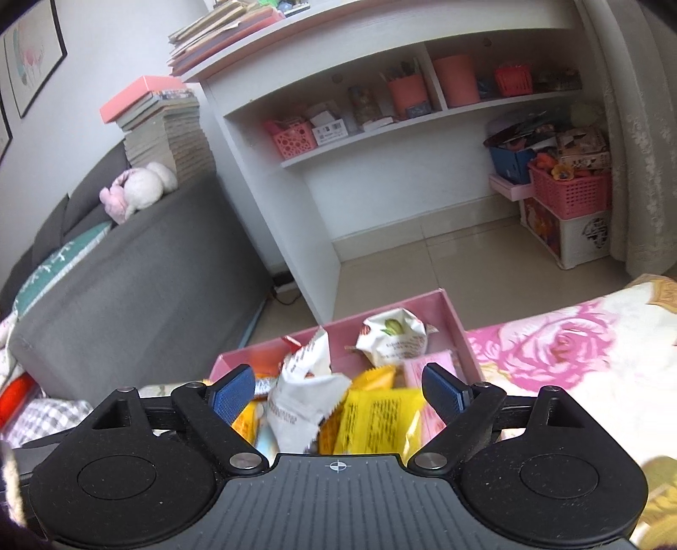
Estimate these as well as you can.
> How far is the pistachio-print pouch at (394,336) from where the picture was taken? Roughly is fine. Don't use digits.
Ten inches.
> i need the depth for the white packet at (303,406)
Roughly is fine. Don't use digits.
Eight inches.
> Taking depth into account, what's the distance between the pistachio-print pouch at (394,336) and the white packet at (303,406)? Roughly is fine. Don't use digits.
Four inches.
